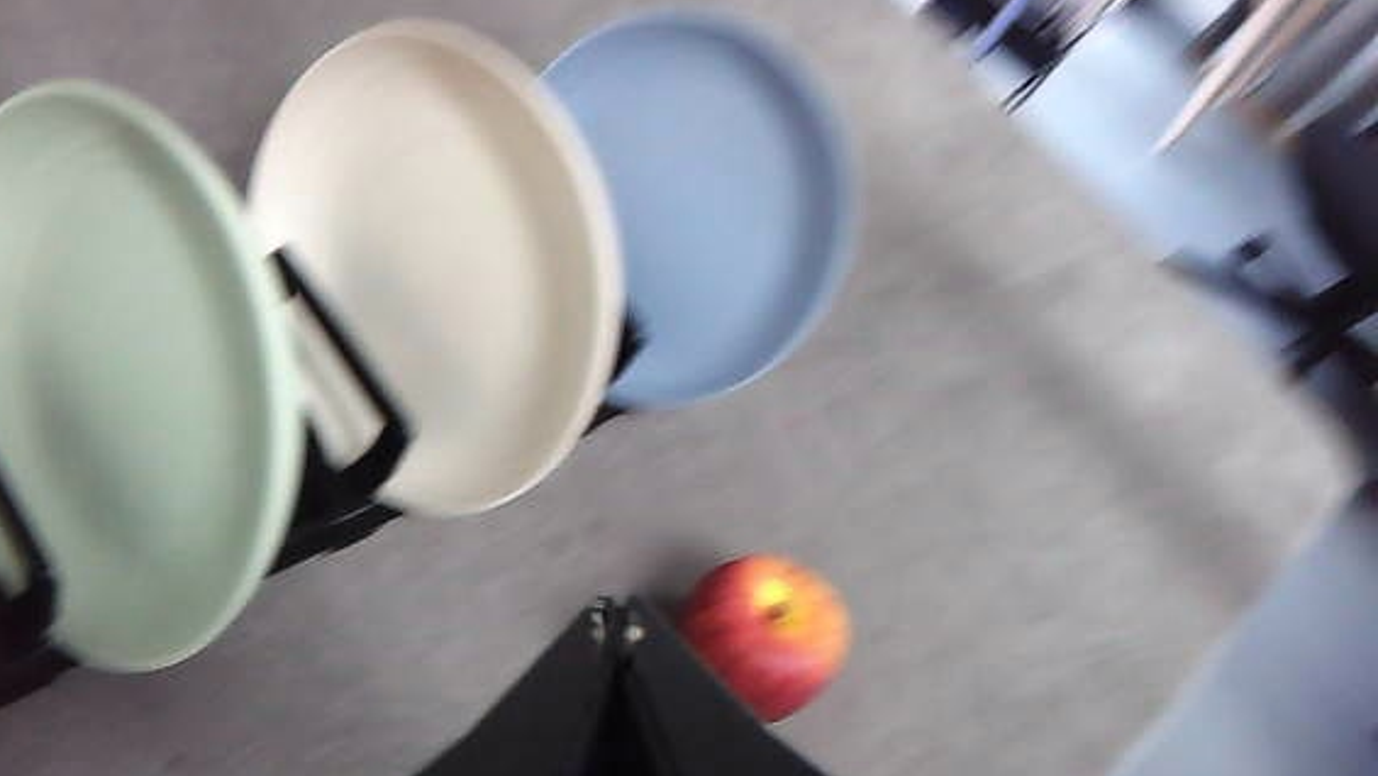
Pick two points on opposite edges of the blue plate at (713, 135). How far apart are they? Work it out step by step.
True span ≈ 17.9 cm
Edge pixels: (675, 13), (750, 379)
Span in the image = √((750 − 675)² + (379 − 13)²) = 374 px
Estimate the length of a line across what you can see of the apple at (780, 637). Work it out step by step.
True span ≈ 6.8 cm
Edge pixels: (713, 570), (825, 683)
Span in the image = √((825 − 713)² + (683 − 570)²) = 159 px
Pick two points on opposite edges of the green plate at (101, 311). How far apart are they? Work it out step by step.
True span ≈ 18.9 cm
Edge pixels: (6, 102), (233, 613)
Span in the image = √((233 − 6)² + (613 − 102)²) = 559 px
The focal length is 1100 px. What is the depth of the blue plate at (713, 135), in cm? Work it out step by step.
Depth = focal length × true span ÷ span in the image = 1100 × 17.9 ÷ 374 = 52.6 cm
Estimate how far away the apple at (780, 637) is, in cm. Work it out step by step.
Depth = focal length × true span ÷ span in the image = 1100 × 6.8 ÷ 159 = 47.0 cm
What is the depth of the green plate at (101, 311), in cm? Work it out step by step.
Depth = focal length × true span ÷ span in the image = 1100 × 18.9 ÷ 559 = 37.2 cm
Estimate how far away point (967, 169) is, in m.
0.84
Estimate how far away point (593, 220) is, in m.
0.39
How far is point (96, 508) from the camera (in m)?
0.41
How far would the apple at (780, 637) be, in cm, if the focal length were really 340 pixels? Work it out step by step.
Depth = focal length × true span ÷ span in the image = 340 × 6.8 ÷ 159 = 14.5 cm
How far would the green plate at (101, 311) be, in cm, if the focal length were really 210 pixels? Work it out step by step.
Depth = focal length × true span ÷ span in the image = 210 × 18.9 ÷ 559 = 7.1 cm
